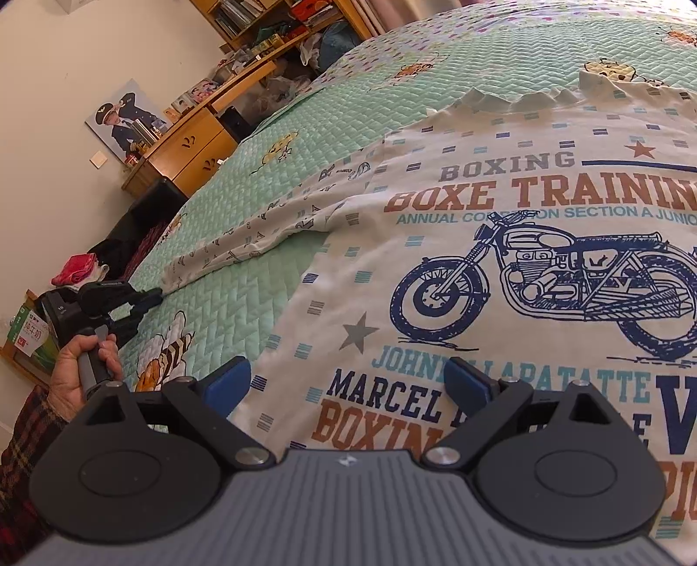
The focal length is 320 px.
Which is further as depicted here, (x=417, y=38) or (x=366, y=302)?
(x=417, y=38)

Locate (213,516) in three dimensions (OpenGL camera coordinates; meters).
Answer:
(-0.021, -0.037, -0.038)

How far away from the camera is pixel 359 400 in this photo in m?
0.167

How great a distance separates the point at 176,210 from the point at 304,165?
0.987m

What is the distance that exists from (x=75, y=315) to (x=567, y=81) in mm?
645

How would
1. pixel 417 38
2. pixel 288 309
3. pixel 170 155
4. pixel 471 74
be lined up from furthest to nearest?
pixel 170 155, pixel 417 38, pixel 471 74, pixel 288 309

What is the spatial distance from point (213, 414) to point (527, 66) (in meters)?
0.490

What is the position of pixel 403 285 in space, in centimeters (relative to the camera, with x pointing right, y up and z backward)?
(3.3, -0.1, -19.9)

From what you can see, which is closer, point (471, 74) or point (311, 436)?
point (311, 436)

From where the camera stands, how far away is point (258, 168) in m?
0.580

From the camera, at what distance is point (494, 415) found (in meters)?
0.069

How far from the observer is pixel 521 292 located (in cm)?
15.2

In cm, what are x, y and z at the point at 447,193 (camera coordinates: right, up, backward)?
(7.5, 6.9, -23.3)

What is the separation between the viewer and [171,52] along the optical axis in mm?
1559

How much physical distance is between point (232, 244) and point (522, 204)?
33.6cm

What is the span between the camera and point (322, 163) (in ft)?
1.354

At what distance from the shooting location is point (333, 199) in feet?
1.053

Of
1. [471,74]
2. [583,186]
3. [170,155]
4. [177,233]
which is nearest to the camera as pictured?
[583,186]

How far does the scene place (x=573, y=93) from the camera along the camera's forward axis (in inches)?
8.79

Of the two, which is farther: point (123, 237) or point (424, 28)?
point (123, 237)

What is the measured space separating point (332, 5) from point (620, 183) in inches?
85.20

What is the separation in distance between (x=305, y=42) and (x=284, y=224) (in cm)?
214.0

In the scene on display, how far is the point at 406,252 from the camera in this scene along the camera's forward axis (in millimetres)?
216
